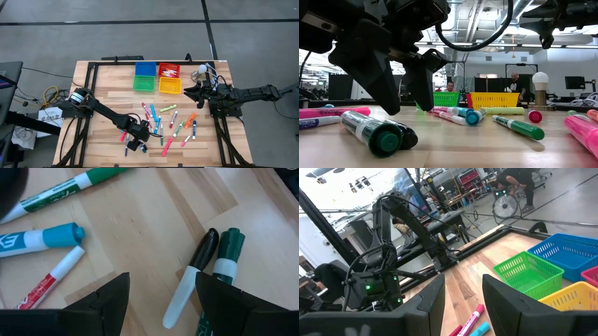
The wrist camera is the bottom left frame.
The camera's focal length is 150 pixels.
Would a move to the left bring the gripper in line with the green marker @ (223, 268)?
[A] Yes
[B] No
B
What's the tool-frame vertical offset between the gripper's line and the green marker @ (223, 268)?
Up 0.005 m
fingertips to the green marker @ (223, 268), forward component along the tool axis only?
0.009 m
